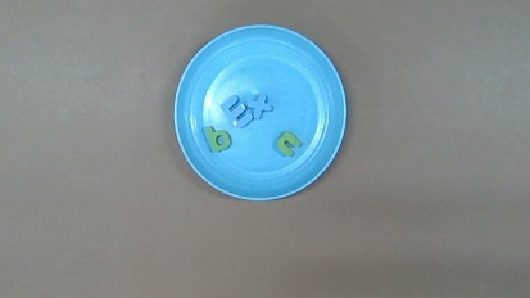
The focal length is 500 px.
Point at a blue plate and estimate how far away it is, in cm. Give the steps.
Pixel: (259, 98)
Edges: (260, 26), (260, 199)
Apparent size = 199 - 26 = 173 px
Physical size ≈ 19.8 cm
Depth = focal length · physical size / apparent size = 500 · 19.8 / 173 = 57.2 cm
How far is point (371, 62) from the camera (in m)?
0.587
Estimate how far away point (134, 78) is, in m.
0.596
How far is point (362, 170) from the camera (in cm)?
60.9
